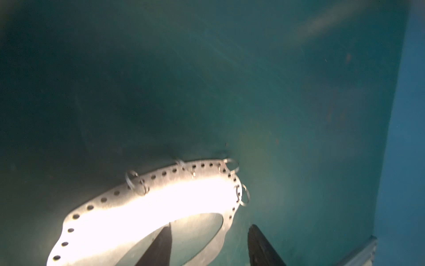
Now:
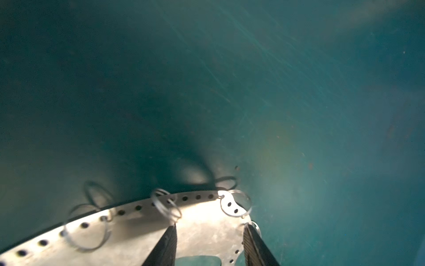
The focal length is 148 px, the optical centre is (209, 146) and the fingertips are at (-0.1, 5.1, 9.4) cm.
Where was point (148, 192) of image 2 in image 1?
[173, 161]
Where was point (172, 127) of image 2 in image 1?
[182, 116]
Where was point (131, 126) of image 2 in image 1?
[157, 116]
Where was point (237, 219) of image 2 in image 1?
[230, 180]
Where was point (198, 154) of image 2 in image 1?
[200, 135]
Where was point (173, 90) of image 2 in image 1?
[182, 93]
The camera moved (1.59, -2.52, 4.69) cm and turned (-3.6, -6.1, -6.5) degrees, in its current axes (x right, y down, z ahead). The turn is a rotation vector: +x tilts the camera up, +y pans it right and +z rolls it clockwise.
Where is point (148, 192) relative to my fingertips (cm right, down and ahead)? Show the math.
Same point in image 1: (173, 161)
Lens distortion: small
With the camera's turn undone = (173, 161) rotated by (3.6, 6.1, 6.5) degrees = (188, 148)
Parallax in y = 148 - 192 = -44 px
Pixels from centre = 148 - 146 = 2 px
Depth = (focal length * move down - pixels from centre * move ahead) / parallax = (148 * (-2.52) - 2 * 4.69) / (-44) = (-372.96 - 9.38) / (-44) = -382.34 / (-44) = 8.7 cm
Right of the camera ~ -3.5 cm
Down from the camera ~ 2.5 cm
Offset = (right, down, depth) - fingertips = (-3.5, 2.5, 8.7) - (-0.1, 5.1, 9.4) = (-3.4, -2.6, -0.7) cm
Between the fingers? no
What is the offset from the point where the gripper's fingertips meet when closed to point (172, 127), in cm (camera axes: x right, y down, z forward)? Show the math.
Same point in image 1: (182, 116)
Lens distortion: small
With the camera's turn undone = (182, 116) rotated by (3.6, 6.1, 6.5) degrees = (202, 105)
Parallax in x = 202 - 172 = 30 px
Pixels from centre = 202 - 209 = -7 px
Depth = (focal length * move right - pixels from centre * move ahead) / parallax = (148 * 1.59 - (-7) * 4.69) / 30 = (235.32 - (-32.83)) / 30 = 268.15 / 30 = 8.9 cm
Right of the camera = (x - centre x) * depth / focal length = (172 - 209) * 8.9 / 148 = -2.2 cm
Down from the camera = (y - centre y) * depth / focal length = (127 - 146) * 8.9 / 148 = -1.1 cm
Offset = (right, down, depth) - fingertips = (-2.2, -1.1, 8.9) - (-0.1, 5.1, 9.4) = (-2.1, -6.2, -0.5) cm
Between the fingers? no
